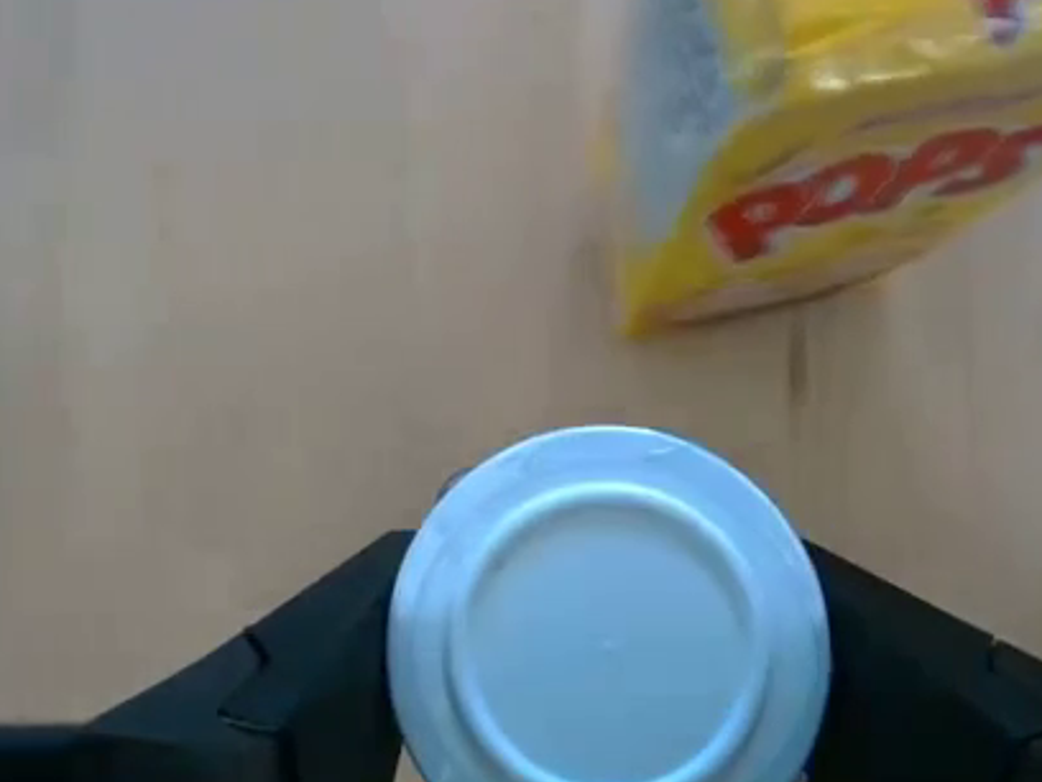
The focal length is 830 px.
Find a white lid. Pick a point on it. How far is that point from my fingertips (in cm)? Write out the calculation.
Where the fingertips would meet: at (586, 569), depth ≈ 11.0 cm
White lid: at (609, 645), depth ≈ 8.2 cm
Forward = object depth − fingertip depth = 8.2 − 11.0 = -2.8 cm
Right of the fingertips ≈ 0.0 cm
Down from the fingertips ≈ 0.3 cm
Total distance = √(forward² + right² + down²) = √((-2.8)² + 0.0² + 0.3²) = 2.8 cm
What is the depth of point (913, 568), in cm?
20.5
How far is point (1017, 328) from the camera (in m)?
0.211
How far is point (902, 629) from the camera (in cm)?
7.6
